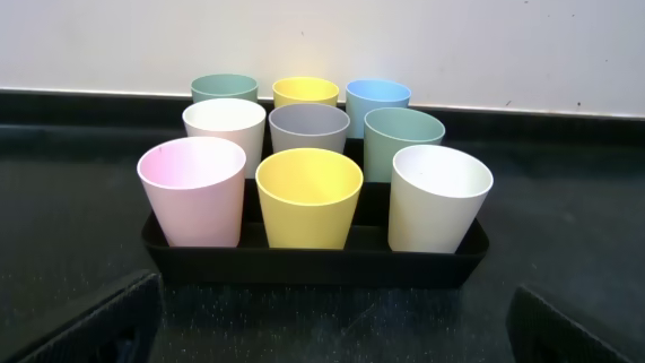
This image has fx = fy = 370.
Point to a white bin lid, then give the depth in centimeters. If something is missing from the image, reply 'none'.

none

The pink cup @ (x=193, y=193) is how far from the camera? If something is missing from the image, reply 'none'.

23.4 cm

So is the tray @ (x=312, y=264) further from the camera than 43 cm, would you say? If something is missing from the image, reply 'none'.

No

Out of the white cup @ (x=437, y=198) and the surface at (x=97, y=113), which is closer in? If something is missing from the image, reply 'none'.

The white cup @ (x=437, y=198)

Depth of the surface at (x=2, y=279) from the viewer?

27.0 cm

